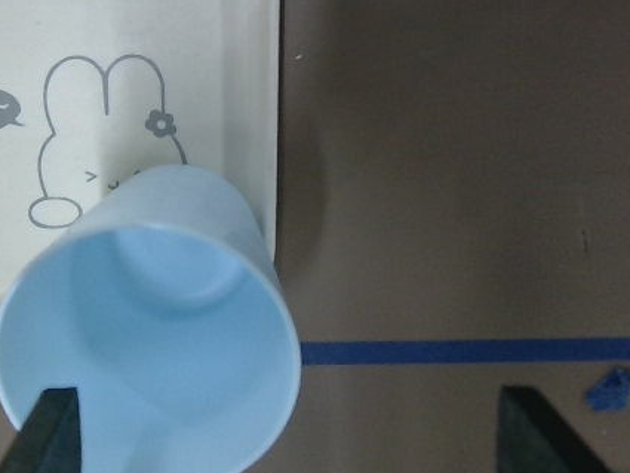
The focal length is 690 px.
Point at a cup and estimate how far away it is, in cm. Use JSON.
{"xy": [151, 307], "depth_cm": 25.0}
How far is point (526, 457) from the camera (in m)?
0.132
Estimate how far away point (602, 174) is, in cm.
24.4
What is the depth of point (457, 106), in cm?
23.8
